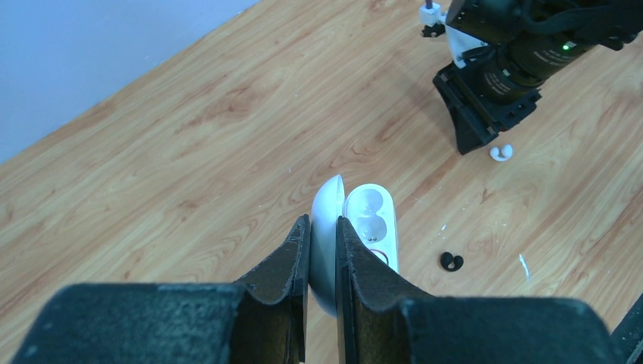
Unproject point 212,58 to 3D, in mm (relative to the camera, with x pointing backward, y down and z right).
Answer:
(-539, -210, -189)

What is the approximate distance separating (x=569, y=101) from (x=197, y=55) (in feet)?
1.933

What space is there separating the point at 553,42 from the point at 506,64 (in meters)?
0.049

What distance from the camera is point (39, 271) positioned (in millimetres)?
419

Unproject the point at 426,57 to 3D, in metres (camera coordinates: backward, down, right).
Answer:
(-0.527, -0.206, 0.160)

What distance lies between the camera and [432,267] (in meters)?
0.407

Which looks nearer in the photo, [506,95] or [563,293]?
[506,95]

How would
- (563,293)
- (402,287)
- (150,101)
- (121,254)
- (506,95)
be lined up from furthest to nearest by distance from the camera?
(150,101), (121,254), (563,293), (506,95), (402,287)

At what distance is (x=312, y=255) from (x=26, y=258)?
0.492 metres

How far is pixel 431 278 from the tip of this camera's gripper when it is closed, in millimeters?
300

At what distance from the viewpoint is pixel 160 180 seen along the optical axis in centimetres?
46.1

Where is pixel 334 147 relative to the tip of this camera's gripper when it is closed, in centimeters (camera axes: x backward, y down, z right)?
(-32.3, -7.1, 1.1)

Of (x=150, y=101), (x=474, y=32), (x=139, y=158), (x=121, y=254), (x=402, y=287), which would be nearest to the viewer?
(x=402, y=287)

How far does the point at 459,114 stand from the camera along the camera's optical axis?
1.299ft

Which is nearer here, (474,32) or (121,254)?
(474,32)

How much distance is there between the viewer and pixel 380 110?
0.493 meters

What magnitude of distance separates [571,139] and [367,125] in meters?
0.293

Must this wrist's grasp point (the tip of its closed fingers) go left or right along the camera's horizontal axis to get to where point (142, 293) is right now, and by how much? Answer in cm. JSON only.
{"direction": "left", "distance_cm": 1.8}

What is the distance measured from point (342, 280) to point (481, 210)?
38.8cm

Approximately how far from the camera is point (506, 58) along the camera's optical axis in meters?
0.315

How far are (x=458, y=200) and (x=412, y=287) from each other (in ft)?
1.293

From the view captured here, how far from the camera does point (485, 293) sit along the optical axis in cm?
39.4

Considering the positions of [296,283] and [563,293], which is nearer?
[296,283]

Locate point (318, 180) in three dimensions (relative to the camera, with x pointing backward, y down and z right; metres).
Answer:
(-0.454, -0.007, -0.012)

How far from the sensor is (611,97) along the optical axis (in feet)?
1.606

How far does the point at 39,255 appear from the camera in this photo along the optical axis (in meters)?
0.427

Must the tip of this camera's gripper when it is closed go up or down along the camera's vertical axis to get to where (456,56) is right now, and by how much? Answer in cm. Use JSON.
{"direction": "up", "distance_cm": 16.3}
